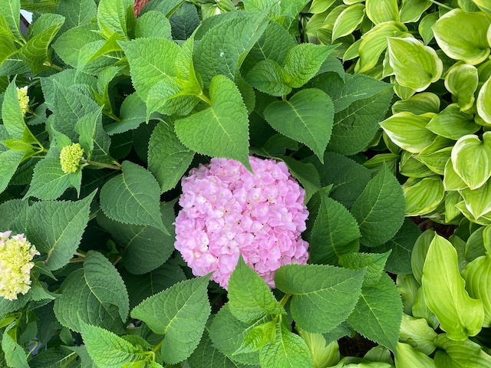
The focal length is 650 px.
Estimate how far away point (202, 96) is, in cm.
72.9
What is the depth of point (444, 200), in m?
0.89
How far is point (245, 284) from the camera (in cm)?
69.3
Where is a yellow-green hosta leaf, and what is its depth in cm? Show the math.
Position in the image: (449, 292)
Endpoints: (431, 241), (466, 338)
Size in pixels = √((466 − 431)² + (338 − 241)²) = 103 px
Actual size ≈ 12.3 cm
Depth = focal length × actual size / size in pixels = 650 × 12.3 / 103 = 77.6 cm
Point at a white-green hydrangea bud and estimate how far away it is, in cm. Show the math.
Position in the image: (23, 99)
Endpoints: (21, 87), (24, 115)
Size in pixels = √((24 − 21)² + (115 − 87)²) = 28 px
Actual size ≈ 3.5 cm
Depth = focal length × actual size / size in pixels = 650 × 3.5 / 28 = 81.2 cm
